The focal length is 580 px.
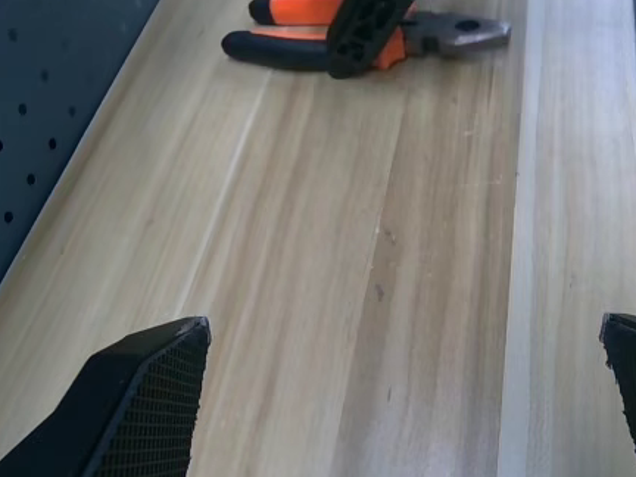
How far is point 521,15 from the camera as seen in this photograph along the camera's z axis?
1.004 feet

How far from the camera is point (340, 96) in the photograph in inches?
11.83

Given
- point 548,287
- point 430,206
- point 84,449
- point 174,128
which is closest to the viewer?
point 84,449

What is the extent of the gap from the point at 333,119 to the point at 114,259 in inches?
4.86

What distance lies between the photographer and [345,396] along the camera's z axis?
0.21m

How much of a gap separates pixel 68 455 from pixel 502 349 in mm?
174

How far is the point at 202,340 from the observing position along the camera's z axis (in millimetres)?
101

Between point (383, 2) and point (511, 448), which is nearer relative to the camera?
point (511, 448)

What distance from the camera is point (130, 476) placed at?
2.68 inches

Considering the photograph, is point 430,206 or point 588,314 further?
point 430,206

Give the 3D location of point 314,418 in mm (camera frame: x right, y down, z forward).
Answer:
(-1, 67, 212)

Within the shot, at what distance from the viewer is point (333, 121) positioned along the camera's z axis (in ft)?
0.96

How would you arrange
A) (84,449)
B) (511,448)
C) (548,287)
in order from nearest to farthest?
(84,449) < (511,448) < (548,287)

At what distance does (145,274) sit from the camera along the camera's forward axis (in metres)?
0.27

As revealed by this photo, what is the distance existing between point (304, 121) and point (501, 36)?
10.6cm

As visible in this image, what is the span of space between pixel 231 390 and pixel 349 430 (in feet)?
0.17

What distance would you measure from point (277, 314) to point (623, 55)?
0.20 meters

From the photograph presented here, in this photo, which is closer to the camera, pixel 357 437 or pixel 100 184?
pixel 357 437

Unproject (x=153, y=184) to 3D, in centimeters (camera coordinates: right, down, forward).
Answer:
(-8.0, -2.6, 29.6)

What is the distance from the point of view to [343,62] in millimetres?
298

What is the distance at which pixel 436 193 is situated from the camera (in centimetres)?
25.3

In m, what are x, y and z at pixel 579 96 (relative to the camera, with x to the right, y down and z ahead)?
(0.121, -0.066, 0.267)
